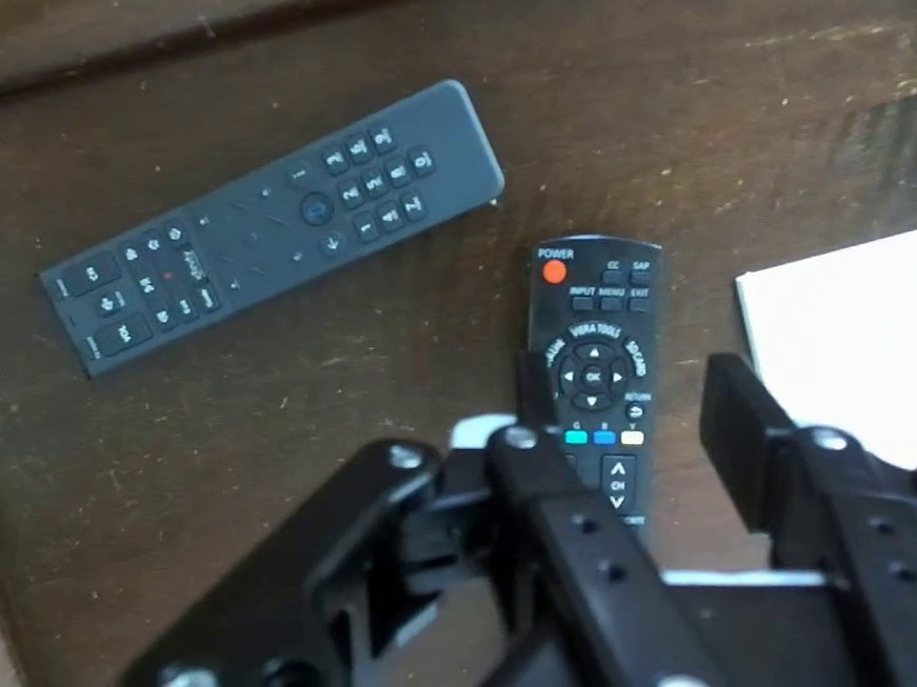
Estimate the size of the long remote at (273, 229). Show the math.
True size ≈ 16.8 cm
Edge pixels: (66, 326), (483, 133)
Apparent size = sqrt((483 - 66)^2 + (326 - 133)^2) = 459 px
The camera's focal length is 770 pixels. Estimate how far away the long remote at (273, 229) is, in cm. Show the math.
Depth = focal length * true size / apparent size = 770 * 16.8 / 459 = 28.2 cm
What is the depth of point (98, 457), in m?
0.30
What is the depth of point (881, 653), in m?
0.07
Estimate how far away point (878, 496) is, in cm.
10.3
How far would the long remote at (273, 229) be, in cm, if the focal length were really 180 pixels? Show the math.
Depth = focal length * true size / apparent size = 180 * 16.8 / 459 = 6.6 cm
